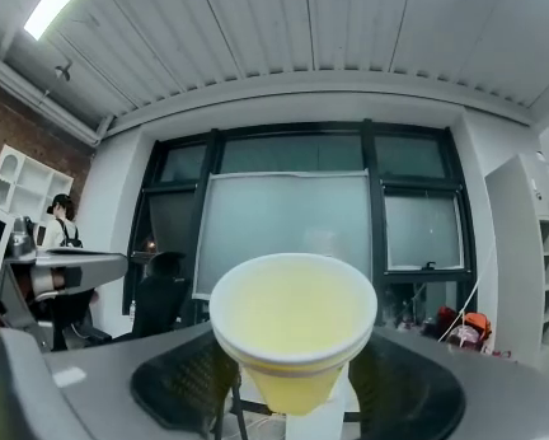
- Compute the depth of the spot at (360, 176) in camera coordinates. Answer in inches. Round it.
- 65in
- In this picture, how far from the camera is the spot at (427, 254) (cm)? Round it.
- 132cm
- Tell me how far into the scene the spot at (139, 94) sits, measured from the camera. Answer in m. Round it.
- 1.85m
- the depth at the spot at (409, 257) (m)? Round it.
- 1.35m
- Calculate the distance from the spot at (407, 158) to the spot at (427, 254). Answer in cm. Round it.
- 100cm
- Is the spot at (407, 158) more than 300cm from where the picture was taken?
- nope
